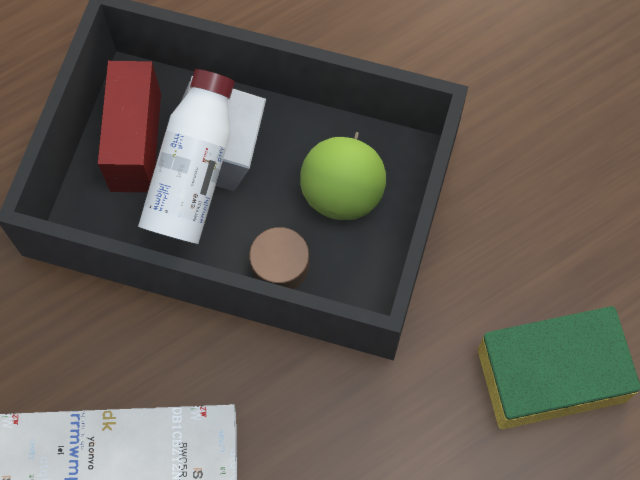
| depth reading for the block located at x=129, y=126 | 87.6 cm |
| the cylinder located at x=280, y=257 z distance from camera | 86.9 cm |
| the bottle located at x=190, y=160 distance from lens | 80.8 cm |
